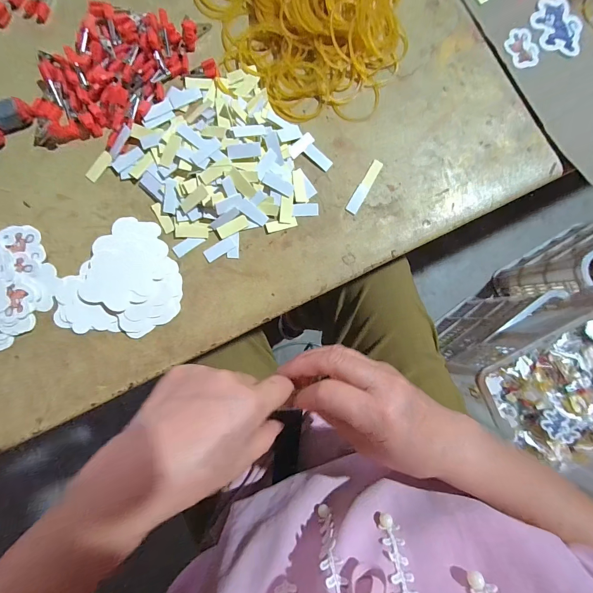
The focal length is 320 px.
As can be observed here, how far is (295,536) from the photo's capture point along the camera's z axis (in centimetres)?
25.0

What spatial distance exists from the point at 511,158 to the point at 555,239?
1.004 m

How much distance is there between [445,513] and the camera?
246 mm

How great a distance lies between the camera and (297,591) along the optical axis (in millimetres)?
214

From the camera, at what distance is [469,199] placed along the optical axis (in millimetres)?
303

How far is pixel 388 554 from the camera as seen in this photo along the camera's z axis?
22.1cm

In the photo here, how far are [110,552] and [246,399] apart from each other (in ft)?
0.347

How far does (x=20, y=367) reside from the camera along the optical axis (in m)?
0.262

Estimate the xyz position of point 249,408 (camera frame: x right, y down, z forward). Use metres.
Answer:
(-0.032, 0.076, 0.213)

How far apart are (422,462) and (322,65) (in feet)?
1.113

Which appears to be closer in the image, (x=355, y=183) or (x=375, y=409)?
(x=375, y=409)

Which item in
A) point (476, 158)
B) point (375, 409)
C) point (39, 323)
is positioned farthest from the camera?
point (476, 158)

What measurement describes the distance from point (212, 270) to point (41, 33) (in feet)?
0.851

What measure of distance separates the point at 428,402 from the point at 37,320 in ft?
1.062

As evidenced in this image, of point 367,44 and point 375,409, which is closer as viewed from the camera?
point 375,409

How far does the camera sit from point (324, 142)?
0.294 meters

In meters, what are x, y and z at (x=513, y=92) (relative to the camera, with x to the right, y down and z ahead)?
(0.212, -0.199, 0.308)

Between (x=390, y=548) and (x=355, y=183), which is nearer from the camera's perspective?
(x=390, y=548)

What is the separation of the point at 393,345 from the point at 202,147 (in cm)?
30.6

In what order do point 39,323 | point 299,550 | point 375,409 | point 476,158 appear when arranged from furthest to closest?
point 476,158
point 39,323
point 299,550
point 375,409

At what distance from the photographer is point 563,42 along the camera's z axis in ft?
1.035

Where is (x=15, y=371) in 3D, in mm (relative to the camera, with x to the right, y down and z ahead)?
(-234, 62, 262)

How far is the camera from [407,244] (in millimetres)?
295
